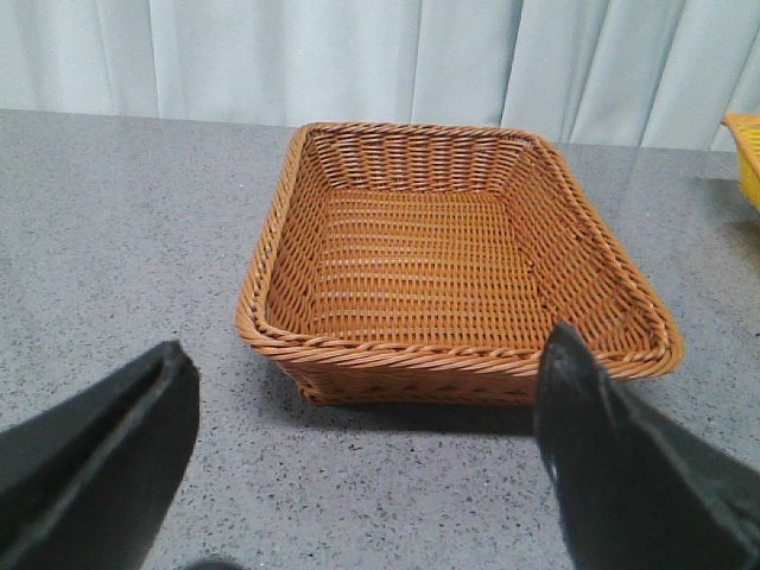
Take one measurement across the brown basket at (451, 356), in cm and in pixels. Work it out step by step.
Actual size ~ 24.3 cm
Edges: (251, 262), (635, 265)
Size in the image = sqrt((635 - 251)**2 + (265 - 262)**2) = 384 px
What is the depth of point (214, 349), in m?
0.381
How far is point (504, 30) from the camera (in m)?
0.686
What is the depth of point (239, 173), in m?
0.613
